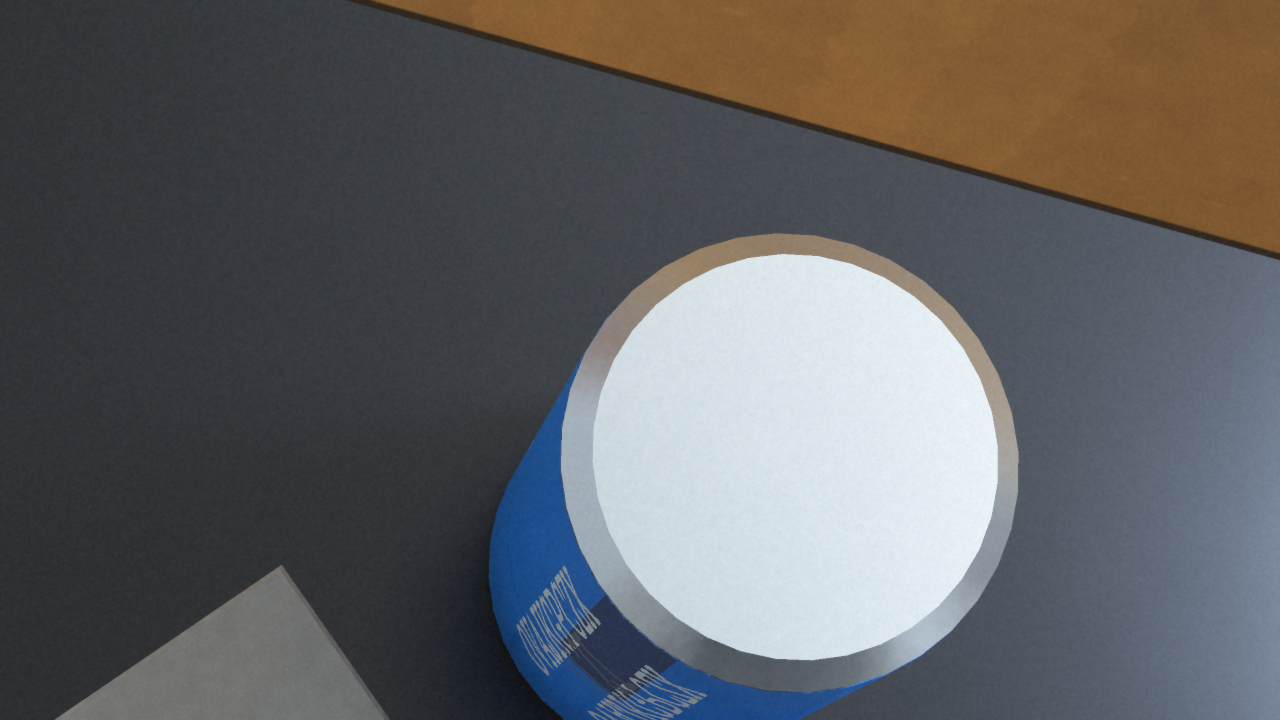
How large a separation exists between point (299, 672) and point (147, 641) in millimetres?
38

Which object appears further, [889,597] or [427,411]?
[427,411]

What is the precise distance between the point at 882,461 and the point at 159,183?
174 millimetres

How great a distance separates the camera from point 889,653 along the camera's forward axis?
0.46 meters

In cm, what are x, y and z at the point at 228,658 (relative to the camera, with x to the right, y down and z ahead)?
(-6.8, 4.9, 53.6)

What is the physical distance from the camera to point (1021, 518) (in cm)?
58.7

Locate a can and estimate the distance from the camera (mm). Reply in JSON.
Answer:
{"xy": [755, 490], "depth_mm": 456}

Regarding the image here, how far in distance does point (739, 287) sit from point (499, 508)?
115 mm

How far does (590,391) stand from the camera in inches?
17.98

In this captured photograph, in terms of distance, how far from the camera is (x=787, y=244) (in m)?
0.47

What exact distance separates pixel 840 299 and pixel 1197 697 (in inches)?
6.18

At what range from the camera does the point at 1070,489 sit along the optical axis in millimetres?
589

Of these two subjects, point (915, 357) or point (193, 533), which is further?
point (193, 533)

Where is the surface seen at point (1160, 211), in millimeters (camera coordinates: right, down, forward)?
(223, -64, 1394)

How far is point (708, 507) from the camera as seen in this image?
45.4 centimetres

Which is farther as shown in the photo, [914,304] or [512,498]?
[512,498]

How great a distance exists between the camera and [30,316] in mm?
570

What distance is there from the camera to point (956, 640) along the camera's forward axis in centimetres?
58.0
